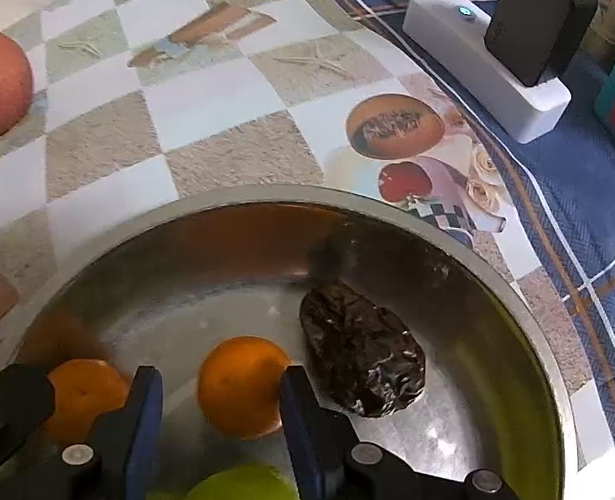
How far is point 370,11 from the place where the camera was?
0.258m

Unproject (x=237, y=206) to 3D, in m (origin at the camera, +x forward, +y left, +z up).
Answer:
(0.151, 0.026, 0.016)

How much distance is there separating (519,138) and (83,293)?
23.8cm

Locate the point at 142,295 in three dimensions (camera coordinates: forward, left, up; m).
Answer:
(0.155, 0.066, -0.018)

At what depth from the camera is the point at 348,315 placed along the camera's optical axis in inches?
5.65

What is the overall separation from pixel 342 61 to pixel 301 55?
25mm

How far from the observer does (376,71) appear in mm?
212

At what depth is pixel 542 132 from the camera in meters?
0.213

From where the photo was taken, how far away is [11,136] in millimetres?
206

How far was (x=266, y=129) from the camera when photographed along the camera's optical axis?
7.60 inches

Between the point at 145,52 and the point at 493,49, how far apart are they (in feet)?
0.723

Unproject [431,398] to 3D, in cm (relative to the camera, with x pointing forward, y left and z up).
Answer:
(15.3, -5.2, -5.8)

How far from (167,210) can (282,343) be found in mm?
69

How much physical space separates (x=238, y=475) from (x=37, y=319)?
0.313 ft

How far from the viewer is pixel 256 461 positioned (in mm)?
142

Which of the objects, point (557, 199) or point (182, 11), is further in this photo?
point (182, 11)

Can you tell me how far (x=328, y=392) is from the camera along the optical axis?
0.141m

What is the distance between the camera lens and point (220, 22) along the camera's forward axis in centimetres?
25.0

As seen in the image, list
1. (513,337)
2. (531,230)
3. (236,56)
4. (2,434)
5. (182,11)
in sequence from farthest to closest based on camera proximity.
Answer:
(182,11) > (236,56) > (531,230) > (513,337) > (2,434)

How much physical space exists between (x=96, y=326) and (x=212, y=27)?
0.697 feet

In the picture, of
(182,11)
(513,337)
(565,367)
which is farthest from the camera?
(182,11)

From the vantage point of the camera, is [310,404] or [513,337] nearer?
[310,404]

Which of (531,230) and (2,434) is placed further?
(531,230)
